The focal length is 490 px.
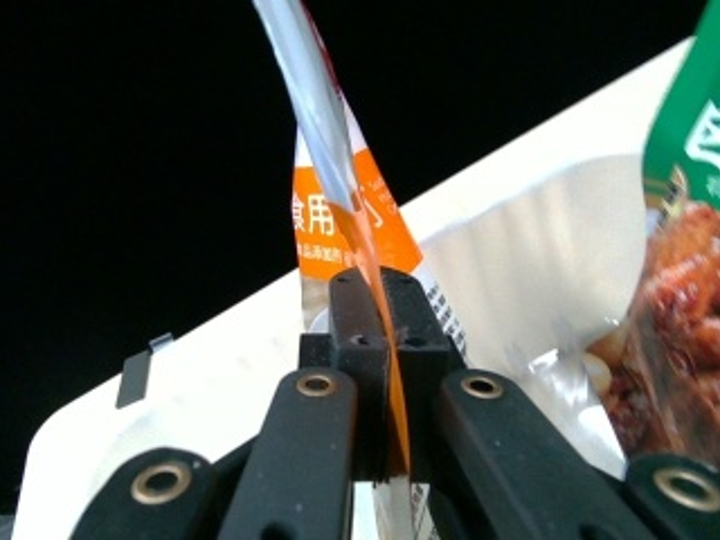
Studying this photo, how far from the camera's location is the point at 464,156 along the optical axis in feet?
3.26

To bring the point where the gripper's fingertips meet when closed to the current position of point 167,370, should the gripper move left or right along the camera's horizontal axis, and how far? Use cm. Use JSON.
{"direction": "left", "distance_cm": 13.3}

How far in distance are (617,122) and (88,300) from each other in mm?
835

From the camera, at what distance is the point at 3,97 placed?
644 mm

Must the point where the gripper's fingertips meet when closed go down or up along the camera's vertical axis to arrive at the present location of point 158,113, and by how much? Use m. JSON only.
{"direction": "up", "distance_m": 0.246}

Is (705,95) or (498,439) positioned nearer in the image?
(498,439)

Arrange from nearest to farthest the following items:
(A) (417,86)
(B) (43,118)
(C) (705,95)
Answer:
1. (C) (705,95)
2. (B) (43,118)
3. (A) (417,86)

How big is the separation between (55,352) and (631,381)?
3.115 ft

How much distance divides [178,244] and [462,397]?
84.6 centimetres

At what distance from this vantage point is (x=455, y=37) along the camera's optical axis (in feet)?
2.79

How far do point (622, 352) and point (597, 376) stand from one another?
0.02 m

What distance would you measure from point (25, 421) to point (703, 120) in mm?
1133

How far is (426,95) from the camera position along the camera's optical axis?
884mm

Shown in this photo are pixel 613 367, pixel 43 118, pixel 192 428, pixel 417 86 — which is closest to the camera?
pixel 192 428

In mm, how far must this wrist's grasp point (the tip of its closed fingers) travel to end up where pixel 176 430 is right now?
113

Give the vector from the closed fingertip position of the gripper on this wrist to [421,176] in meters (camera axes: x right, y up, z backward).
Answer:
(0.120, 0.190, -0.861)

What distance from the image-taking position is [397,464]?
7.8cm

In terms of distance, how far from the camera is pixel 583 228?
0.21 m

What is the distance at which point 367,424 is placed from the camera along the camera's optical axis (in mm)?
78

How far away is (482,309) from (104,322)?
0.85 metres

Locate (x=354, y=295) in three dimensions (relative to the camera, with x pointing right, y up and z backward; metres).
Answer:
(-0.001, -0.005, -0.093)

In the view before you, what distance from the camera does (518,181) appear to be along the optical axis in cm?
34.0

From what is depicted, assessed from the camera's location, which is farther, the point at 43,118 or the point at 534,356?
the point at 43,118

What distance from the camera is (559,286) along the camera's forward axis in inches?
8.76

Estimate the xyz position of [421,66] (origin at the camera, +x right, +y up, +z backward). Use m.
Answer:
(0.105, 0.351, -0.851)

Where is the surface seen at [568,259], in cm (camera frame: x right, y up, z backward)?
(8.9, 0.4, -21.7)

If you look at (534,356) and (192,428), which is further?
(534,356)
